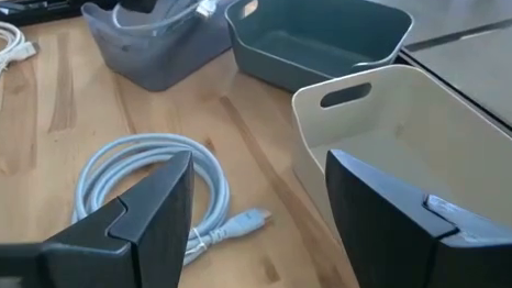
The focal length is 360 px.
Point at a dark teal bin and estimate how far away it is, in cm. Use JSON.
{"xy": [313, 34], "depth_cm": 51.6}
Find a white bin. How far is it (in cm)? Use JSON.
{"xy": [408, 128], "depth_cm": 36.2}
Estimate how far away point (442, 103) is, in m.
0.321
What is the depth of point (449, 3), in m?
2.617
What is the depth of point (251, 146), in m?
0.377
